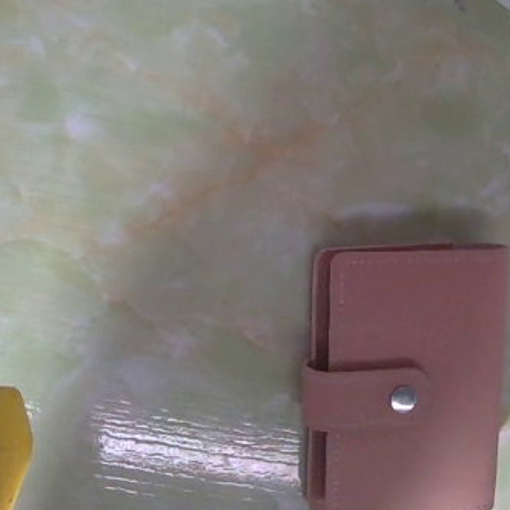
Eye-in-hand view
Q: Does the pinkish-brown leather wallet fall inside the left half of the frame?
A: no
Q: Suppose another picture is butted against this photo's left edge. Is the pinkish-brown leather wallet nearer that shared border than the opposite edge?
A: no
